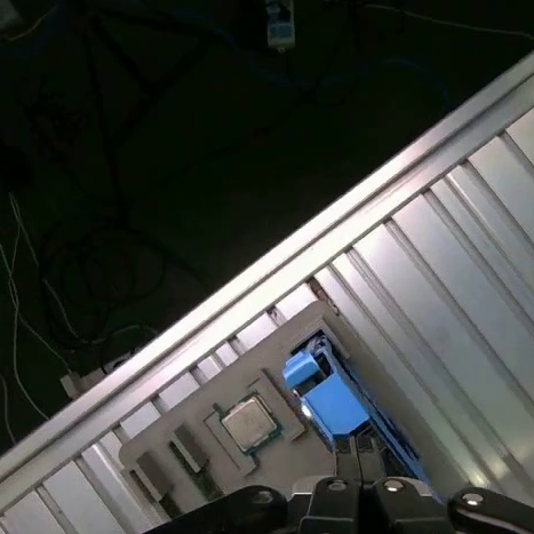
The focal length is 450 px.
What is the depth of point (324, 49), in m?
1.229
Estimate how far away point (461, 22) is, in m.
1.236
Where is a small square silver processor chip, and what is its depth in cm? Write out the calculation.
Location: (247, 422)
Endpoints: (236, 405), (261, 442)
Size in pixels = sqrt((261 - 236)^2 + (442 - 405)^2) = 45 px
Real size ≈ 3.4 cm
Depth = focal length * real size / size in pixels = 450 * 3.4 / 45 = 34.0 cm
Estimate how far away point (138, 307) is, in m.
1.208
